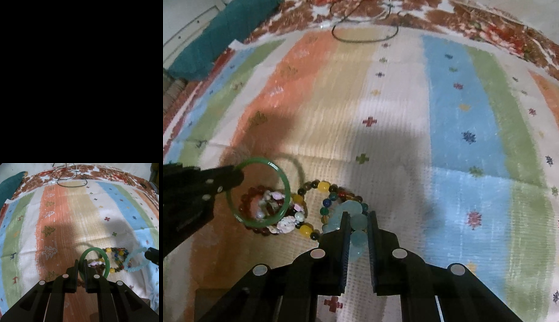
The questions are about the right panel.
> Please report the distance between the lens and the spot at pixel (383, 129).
0.244 meters
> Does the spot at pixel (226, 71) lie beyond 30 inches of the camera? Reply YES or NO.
NO
